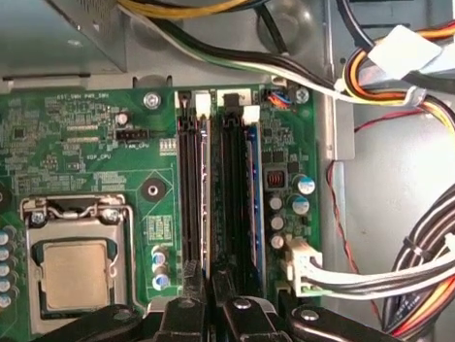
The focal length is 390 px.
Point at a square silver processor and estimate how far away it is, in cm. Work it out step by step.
Position in the image: (73, 271)
Edges: (74, 241), (77, 311)
Size in the image = √((77 − 74)² + (311 − 241)²) = 70 px
Actual size ≈ 3.3 cm
Distance = focal length × actual size / size in the image = 390 × 3.3 / 70 = 18.4 cm
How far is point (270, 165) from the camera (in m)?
0.185
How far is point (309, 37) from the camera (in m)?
0.199
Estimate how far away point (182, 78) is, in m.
0.196
